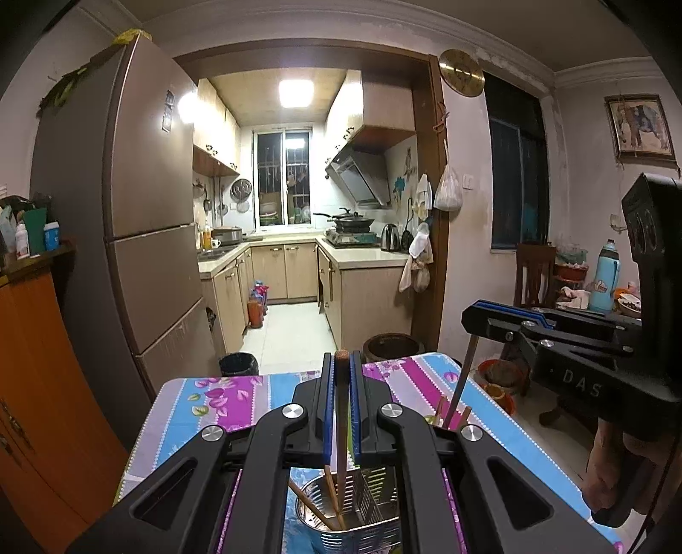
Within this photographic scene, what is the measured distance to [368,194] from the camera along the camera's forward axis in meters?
2.277

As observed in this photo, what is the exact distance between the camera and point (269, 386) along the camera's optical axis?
0.574 metres

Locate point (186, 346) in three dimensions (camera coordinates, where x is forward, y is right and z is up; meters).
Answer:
(0.911, -0.615, -0.226)

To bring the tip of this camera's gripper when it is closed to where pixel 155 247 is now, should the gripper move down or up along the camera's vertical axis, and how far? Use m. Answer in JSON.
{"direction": "up", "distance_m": 0.178}

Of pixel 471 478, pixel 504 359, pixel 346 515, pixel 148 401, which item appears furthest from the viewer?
pixel 504 359

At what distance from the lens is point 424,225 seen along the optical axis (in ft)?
4.762

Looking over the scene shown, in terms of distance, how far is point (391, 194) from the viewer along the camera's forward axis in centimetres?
206.9

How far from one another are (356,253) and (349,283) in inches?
14.15

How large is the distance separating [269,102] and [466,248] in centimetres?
239.6

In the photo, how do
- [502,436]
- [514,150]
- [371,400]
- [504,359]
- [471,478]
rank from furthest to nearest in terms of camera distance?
1. [504,359]
2. [514,150]
3. [502,436]
4. [371,400]
5. [471,478]

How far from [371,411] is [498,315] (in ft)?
0.343

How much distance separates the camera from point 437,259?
1448 millimetres

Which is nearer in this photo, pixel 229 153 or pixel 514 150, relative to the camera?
pixel 514 150

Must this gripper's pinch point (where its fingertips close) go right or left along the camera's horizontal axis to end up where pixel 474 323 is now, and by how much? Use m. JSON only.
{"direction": "right", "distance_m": 0.085}

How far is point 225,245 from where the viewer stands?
2681 millimetres

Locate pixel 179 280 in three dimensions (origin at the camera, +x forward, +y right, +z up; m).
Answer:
(0.891, -0.627, 0.039)

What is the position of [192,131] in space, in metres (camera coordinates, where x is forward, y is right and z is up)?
(0.878, -0.659, 0.706)

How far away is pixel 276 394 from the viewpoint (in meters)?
0.545

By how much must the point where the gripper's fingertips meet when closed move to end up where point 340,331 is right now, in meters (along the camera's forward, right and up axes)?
(1.689, 0.008, -0.253)

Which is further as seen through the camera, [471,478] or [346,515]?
[346,515]

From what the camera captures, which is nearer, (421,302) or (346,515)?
(346,515)

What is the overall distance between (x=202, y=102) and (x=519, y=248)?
2551 millimetres

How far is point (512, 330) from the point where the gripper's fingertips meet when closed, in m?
0.096

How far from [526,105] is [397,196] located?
1466 millimetres

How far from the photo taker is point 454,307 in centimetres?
152.0

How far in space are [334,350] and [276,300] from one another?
1293mm

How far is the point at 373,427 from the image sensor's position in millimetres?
73
